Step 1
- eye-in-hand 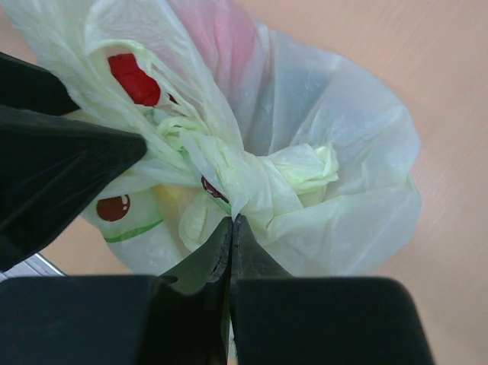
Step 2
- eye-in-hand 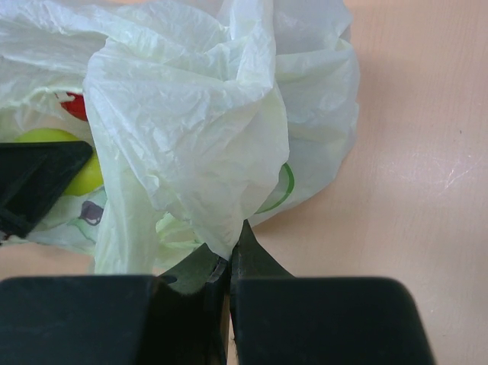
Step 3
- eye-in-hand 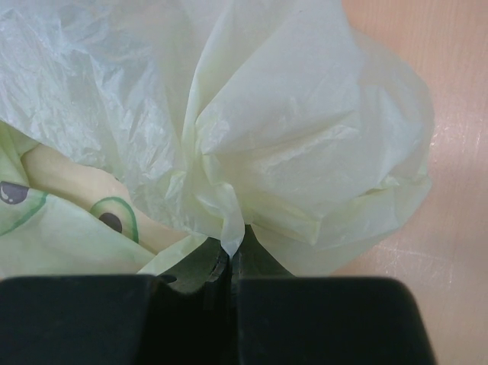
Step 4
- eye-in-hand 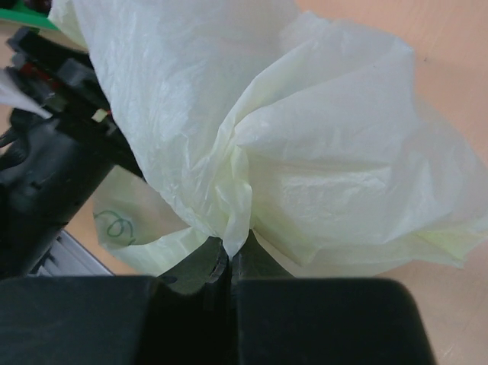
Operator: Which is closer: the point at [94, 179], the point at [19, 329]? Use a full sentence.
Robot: Of the point at [94, 179] and the point at [19, 329], the camera is closer to the point at [19, 329].
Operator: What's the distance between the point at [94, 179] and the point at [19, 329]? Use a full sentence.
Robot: A string stretched from the point at [94, 179] to the point at [19, 329] would measure 18.0 cm.
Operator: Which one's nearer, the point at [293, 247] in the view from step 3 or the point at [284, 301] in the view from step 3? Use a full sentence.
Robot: When the point at [293, 247] in the view from step 3 and the point at [284, 301] in the view from step 3 are compared by distance to the camera, the closer is the point at [284, 301] in the view from step 3.
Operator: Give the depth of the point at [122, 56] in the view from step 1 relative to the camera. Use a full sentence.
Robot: By my estimate, the point at [122, 56] in the view from step 1 is 17.2 cm from the camera.
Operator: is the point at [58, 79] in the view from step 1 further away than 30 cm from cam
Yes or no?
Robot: No
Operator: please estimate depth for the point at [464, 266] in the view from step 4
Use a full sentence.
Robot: The picture puts the point at [464, 266] in the view from step 4 at a depth of 21.5 cm.
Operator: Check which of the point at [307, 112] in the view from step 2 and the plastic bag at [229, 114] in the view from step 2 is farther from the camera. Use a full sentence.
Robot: Comparing how far the point at [307, 112] in the view from step 2 and the plastic bag at [229, 114] in the view from step 2 are from the camera, the farther is the point at [307, 112] in the view from step 2.
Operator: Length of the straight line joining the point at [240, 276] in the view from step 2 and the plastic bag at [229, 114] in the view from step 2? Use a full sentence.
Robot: The point at [240, 276] in the view from step 2 and the plastic bag at [229, 114] in the view from step 2 are 6.1 cm apart.
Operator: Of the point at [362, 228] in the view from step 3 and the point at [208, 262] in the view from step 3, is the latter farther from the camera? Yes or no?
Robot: No
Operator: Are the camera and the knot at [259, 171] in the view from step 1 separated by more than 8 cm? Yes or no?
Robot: Yes
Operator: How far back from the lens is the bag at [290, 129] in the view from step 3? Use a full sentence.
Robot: The bag at [290, 129] in the view from step 3 is at a depth of 16.6 cm.
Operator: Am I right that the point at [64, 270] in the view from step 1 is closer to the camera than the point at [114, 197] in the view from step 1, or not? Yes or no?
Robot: No
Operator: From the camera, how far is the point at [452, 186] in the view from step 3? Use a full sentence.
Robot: Relative to the camera, the point at [452, 186] in the view from step 3 sits at a depth of 16.2 cm.
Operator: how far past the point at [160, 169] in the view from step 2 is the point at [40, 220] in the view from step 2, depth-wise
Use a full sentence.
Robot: Relative to the point at [160, 169] in the view from step 2, the point at [40, 220] in the view from step 2 is further back by 11.1 cm.
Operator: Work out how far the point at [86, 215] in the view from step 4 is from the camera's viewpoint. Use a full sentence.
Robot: In camera coordinates, the point at [86, 215] in the view from step 4 has a depth of 38.2 cm.
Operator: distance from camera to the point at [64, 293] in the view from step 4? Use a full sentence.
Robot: The point at [64, 293] in the view from step 4 has a depth from the camera of 3.3 cm.
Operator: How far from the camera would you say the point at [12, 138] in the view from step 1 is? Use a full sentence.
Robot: Looking through the camera, the point at [12, 138] in the view from step 1 is about 11.1 cm away.
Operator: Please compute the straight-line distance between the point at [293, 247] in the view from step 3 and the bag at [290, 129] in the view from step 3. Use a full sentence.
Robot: As the crow flies, the point at [293, 247] in the view from step 3 to the bag at [290, 129] in the view from step 3 is 7.1 cm.
